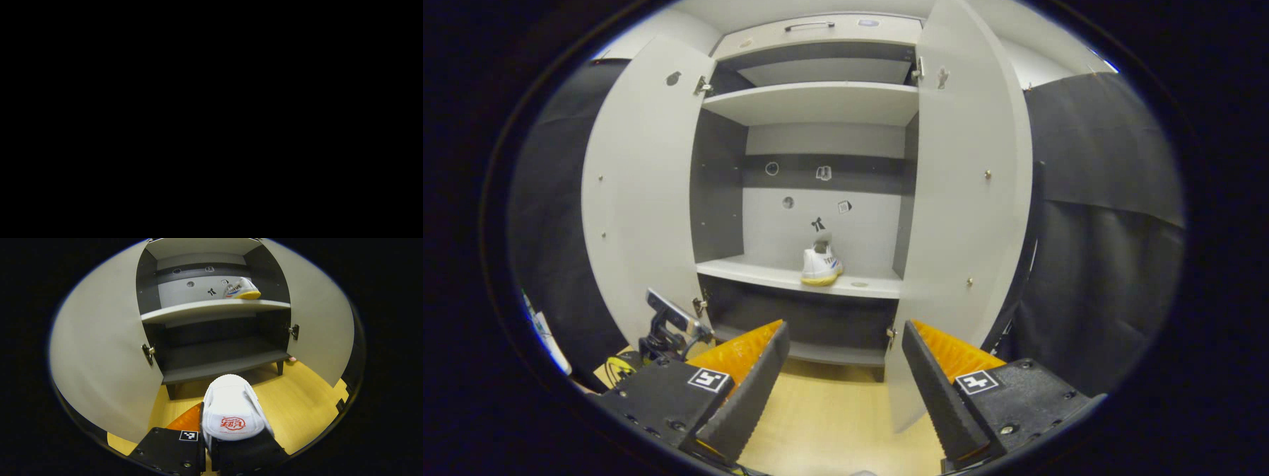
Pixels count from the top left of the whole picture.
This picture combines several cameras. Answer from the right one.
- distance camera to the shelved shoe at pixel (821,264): 43 cm
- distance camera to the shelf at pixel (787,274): 50 cm
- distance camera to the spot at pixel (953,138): 21 cm
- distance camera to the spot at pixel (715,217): 53 cm
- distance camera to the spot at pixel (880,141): 61 cm
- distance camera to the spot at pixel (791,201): 67 cm
